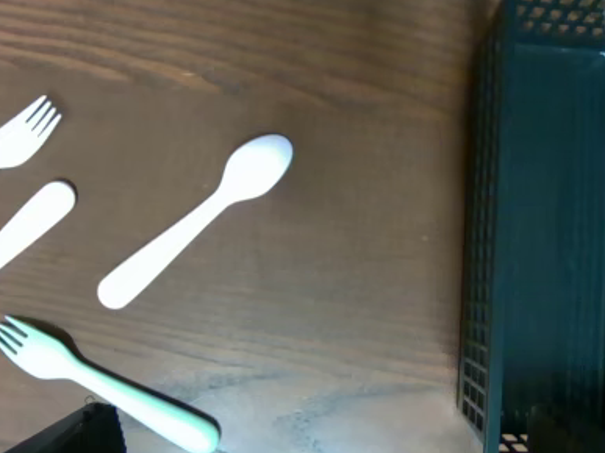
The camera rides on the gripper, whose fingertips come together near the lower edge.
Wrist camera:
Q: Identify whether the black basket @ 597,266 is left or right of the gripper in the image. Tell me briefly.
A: Right, as far as I can tell.
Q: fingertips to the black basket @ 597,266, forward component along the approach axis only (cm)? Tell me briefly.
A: The black basket @ 597,266: 23.9 cm.
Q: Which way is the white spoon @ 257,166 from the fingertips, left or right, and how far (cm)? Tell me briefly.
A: 4.0 cm left.
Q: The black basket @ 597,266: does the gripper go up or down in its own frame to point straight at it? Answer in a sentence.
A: Move down.
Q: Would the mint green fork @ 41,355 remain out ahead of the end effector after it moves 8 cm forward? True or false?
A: true
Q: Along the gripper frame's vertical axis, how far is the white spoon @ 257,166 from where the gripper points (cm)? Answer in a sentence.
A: It's 2.4 cm down.
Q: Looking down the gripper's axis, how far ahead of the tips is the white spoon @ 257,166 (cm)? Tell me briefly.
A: About 25.3 cm, forward only.
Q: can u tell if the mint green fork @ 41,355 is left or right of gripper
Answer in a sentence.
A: The answer is left.
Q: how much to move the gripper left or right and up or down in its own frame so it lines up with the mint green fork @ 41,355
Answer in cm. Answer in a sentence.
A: Go 17.4 cm left and 12.6 cm down.
